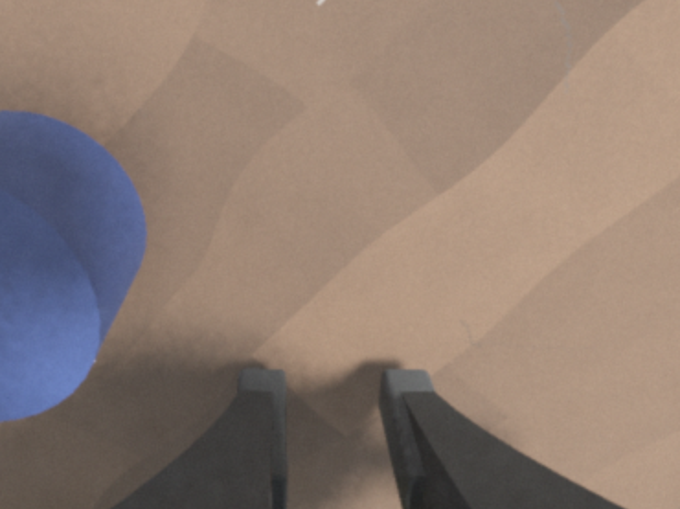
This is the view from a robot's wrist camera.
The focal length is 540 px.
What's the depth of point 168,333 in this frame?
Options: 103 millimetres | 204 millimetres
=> 103 millimetres
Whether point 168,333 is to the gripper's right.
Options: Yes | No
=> No
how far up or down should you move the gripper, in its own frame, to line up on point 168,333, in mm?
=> 8 millimetres up
